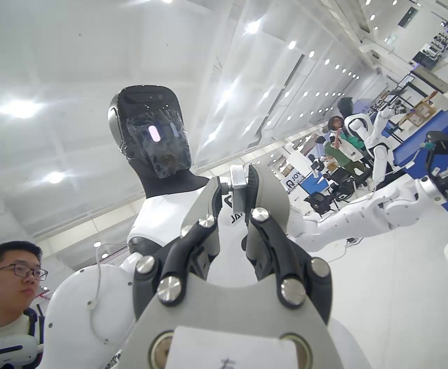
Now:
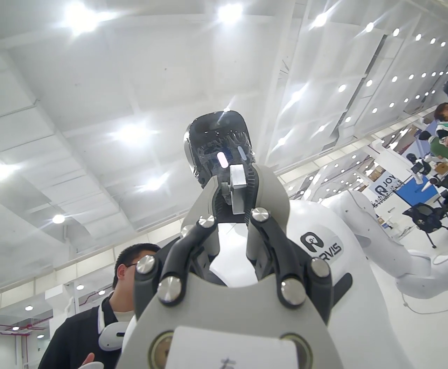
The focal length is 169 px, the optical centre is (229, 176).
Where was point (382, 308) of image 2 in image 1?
hidden
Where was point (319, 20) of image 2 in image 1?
[252, 27]
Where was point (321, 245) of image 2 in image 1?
hidden
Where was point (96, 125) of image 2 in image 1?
out of view
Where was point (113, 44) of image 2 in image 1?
out of view
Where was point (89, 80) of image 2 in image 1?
out of view
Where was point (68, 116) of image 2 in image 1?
out of view
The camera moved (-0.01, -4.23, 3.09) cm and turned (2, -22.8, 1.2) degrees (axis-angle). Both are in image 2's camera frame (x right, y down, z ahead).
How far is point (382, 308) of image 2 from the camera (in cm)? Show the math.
In image 1: hidden, so can't triangulate
Depth by eye ≈ 25.2 cm
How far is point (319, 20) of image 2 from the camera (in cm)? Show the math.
In image 1: (252, 27)
Lens distortion: too large to triangulate
Depth by eye ≈ 322.1 cm
